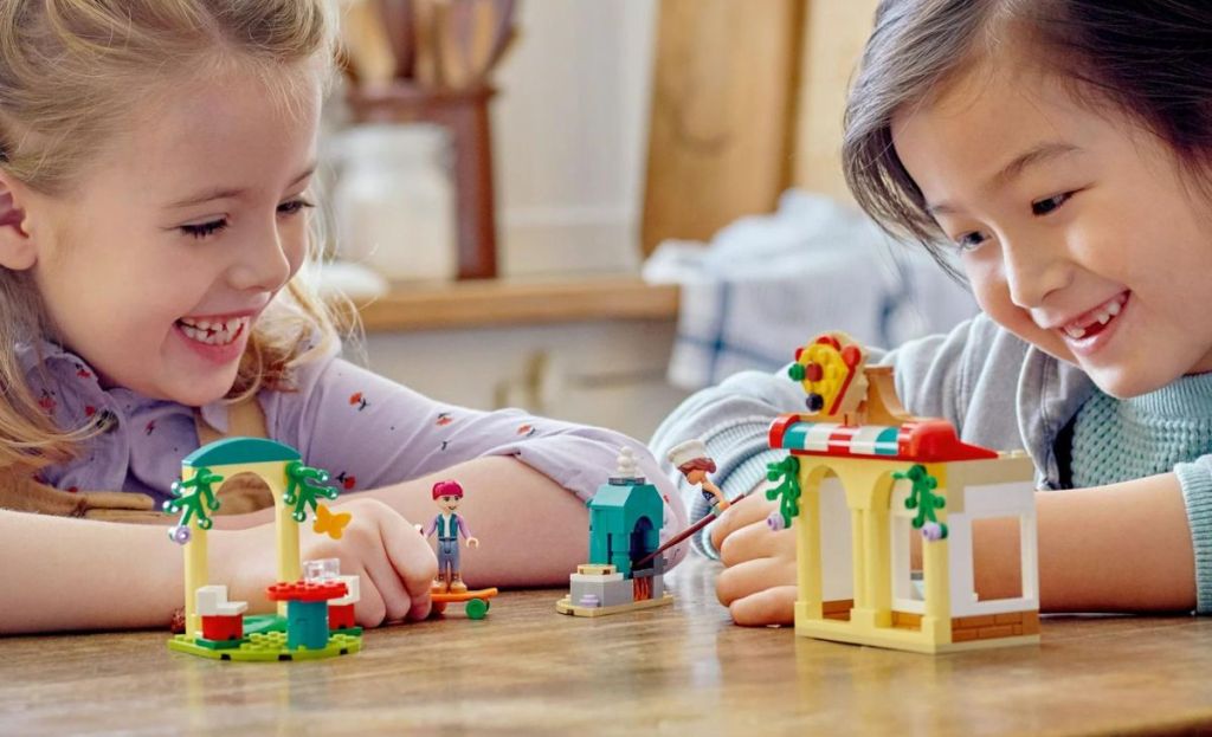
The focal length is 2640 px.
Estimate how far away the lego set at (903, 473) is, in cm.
97.6
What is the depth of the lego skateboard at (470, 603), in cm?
107.2
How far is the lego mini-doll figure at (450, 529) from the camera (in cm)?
108.7
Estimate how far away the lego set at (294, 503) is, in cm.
100.5
